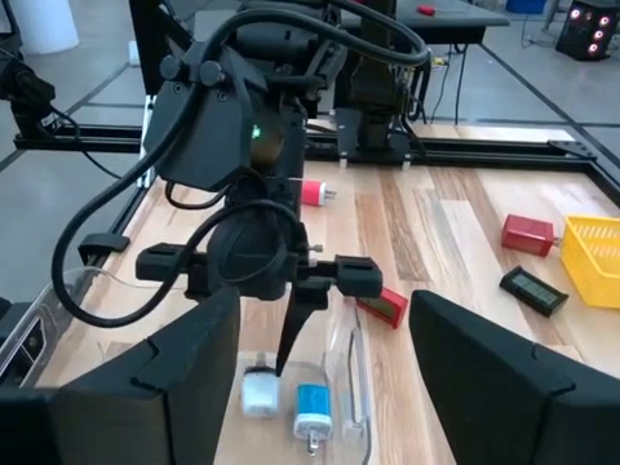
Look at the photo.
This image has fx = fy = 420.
lens-to-point at (568, 393) distance: 6.0 centimeters
camera depth of the point at (92, 101): 304.6 centimeters
the point at (124, 98) to the point at (92, 101) dist: 23.3 centimeters
closest to lens, the point at (455, 336) or the point at (235, 189): The point at (455, 336)
Euclidean distance the point at (563, 80) to the point at (251, 261): 460.4 centimeters
camera range to the point at (124, 98): 310.8 centimeters
